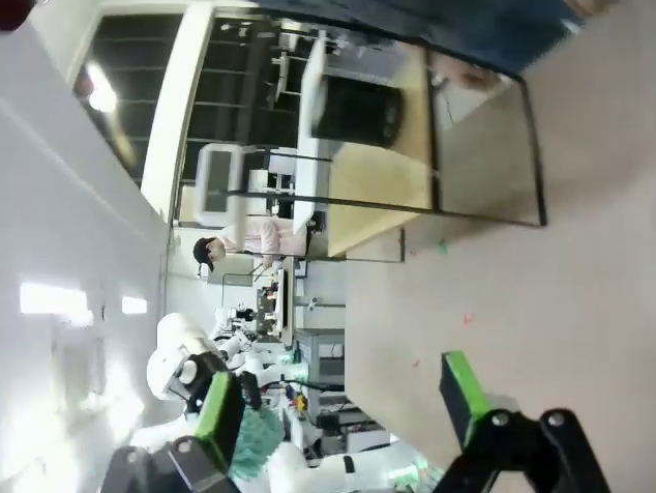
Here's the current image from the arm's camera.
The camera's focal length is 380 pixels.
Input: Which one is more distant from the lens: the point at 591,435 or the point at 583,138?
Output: the point at 583,138
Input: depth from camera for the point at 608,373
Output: 306 millimetres
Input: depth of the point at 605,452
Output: 278 millimetres
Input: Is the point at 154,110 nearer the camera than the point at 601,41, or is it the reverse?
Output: the point at 601,41
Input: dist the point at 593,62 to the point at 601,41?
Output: 31 millimetres
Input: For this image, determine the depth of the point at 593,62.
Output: 335 millimetres
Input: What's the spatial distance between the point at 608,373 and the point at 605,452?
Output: 88 millimetres
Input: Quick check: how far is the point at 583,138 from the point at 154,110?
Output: 5174 millimetres
